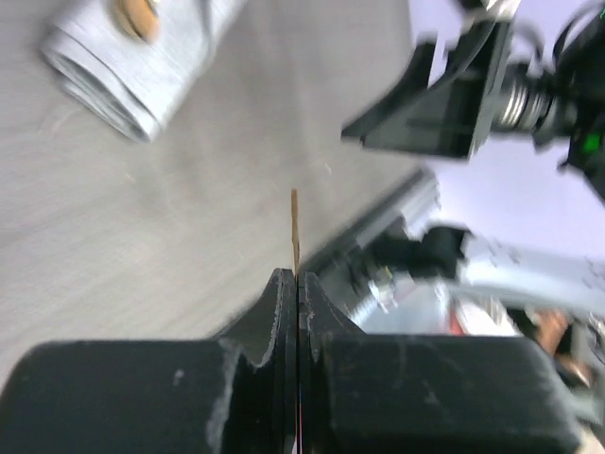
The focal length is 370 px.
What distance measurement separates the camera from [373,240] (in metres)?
0.638

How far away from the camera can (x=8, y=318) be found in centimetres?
24.8

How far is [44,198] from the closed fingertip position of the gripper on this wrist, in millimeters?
215

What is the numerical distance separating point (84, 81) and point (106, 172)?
0.067 m

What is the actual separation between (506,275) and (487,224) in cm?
36.9

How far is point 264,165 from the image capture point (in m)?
0.429

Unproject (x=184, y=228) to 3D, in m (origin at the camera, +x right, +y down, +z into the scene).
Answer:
(-0.113, -0.001, 0.352)

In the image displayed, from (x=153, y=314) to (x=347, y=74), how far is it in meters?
0.426

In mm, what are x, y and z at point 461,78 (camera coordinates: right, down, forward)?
(116, -111, 270)

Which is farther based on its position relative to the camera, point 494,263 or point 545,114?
point 494,263

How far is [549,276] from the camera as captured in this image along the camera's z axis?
1.613ft

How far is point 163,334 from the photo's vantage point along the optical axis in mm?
342

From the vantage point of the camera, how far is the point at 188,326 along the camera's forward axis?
0.363 metres

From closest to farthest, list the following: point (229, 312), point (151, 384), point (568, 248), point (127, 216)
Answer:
point (151, 384) → point (127, 216) → point (229, 312) → point (568, 248)

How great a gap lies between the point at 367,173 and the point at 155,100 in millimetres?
396

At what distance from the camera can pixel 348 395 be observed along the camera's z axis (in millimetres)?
31

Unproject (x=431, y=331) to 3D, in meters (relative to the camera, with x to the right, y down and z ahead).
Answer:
(0.318, 0.254, 0.918)

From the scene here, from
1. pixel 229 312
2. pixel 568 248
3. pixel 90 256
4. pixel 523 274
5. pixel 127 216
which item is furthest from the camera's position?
pixel 568 248

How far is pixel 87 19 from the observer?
9.88 inches

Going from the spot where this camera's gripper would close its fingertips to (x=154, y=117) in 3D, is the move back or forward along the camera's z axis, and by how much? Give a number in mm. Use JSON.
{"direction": "forward", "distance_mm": 146}

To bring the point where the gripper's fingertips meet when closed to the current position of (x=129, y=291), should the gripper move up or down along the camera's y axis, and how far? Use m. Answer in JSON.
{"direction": "down", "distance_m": 0.035}

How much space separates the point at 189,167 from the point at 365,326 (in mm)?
432

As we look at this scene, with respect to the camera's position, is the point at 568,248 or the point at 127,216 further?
the point at 568,248

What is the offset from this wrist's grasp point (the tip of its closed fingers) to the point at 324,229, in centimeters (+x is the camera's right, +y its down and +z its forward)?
(3.4, -1.8, 38.6)

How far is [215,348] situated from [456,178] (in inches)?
35.21

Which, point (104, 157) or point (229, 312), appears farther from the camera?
point (229, 312)

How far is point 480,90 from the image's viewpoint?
267 millimetres
